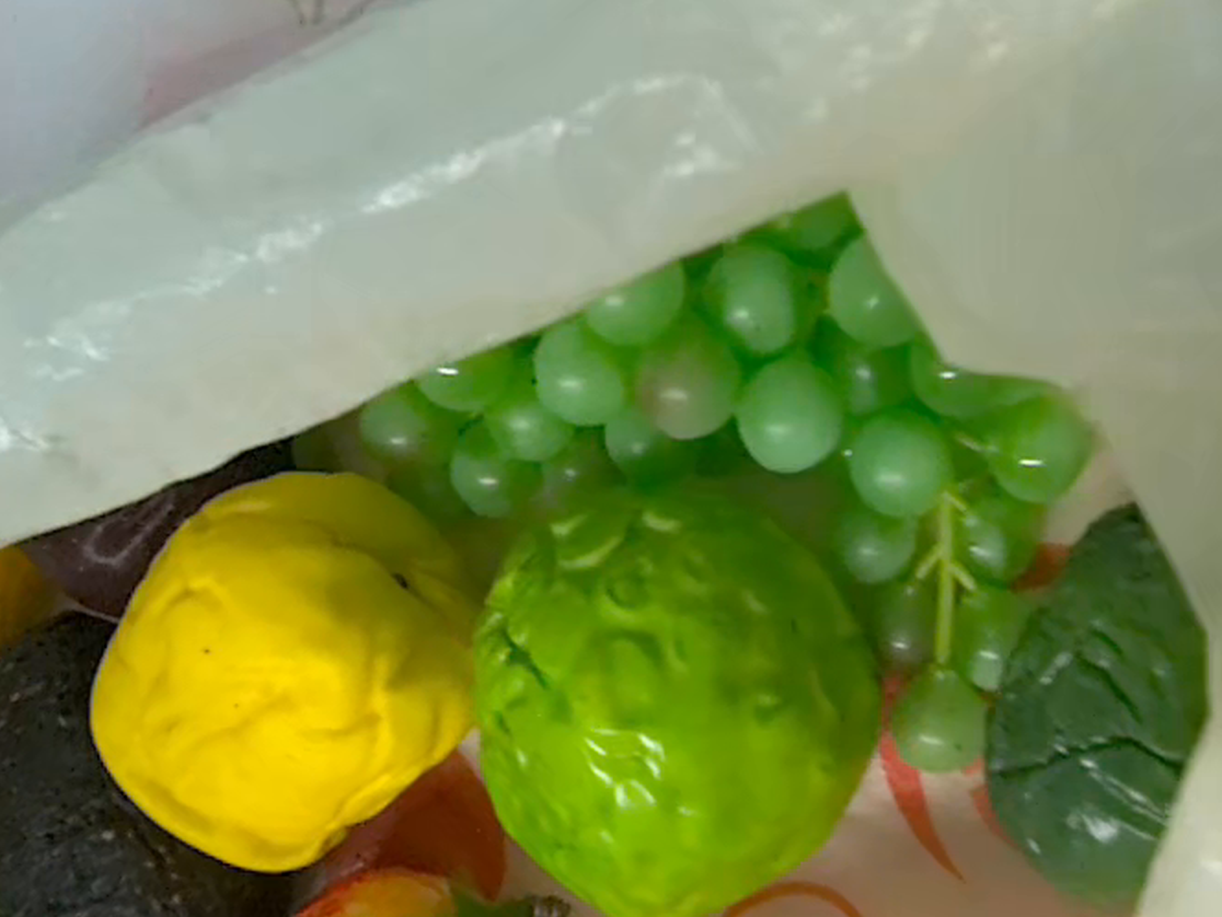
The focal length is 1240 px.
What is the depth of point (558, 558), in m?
0.211
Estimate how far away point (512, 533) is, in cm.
25.3
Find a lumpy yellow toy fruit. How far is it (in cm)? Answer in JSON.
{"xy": [286, 685], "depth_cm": 22.4}
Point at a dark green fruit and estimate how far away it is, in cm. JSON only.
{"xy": [1106, 678], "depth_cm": 19.6}
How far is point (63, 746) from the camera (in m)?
0.250
